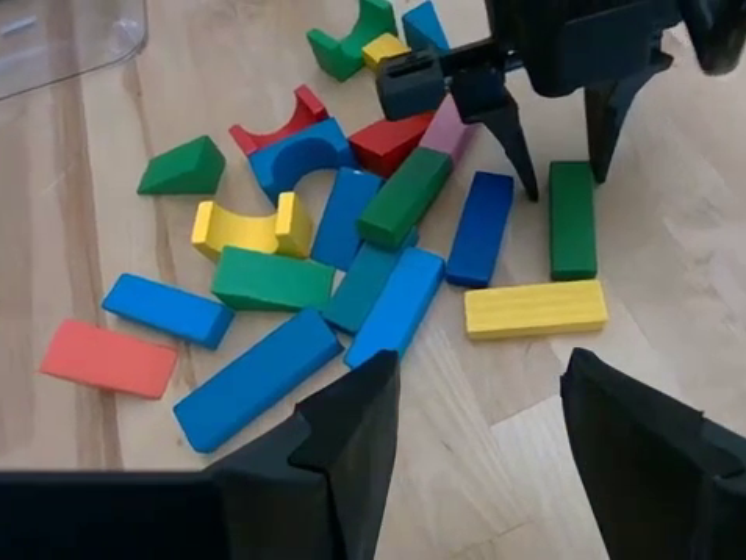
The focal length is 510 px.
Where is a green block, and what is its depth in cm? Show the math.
Pixel: (570, 179)
Endpoints: (549, 220), (593, 220)
Size in pixels = 593 − 549 = 44 px
True size ≈ 2.4 cm
Depth = focal length × true size ÷ size in pixels = 510 × 2.4 ÷ 44 = 27.8 cm
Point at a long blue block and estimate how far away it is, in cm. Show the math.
Pixel: (490, 197)
Endpoints: (459, 224), (503, 236)
Size in pixels = √((503 − 459)² + (236 − 224)²) = 46 px
True size ≈ 2.6 cm
Depth = focal length × true size ÷ size in pixels = 510 × 2.6 ÷ 46 = 28.8 cm
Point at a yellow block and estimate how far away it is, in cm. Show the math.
Pixel: (555, 307)
Endpoints: (467, 315), (604, 304)
Size in pixels = √((604 − 467)² + (315 − 304)²) = 137 px
True size ≈ 7.1 cm
Depth = focal length × true size ÷ size in pixels = 510 × 7.1 ÷ 137 = 26.4 cm
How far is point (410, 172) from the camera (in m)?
0.30
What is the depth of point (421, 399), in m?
0.26
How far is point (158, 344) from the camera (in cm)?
28.8
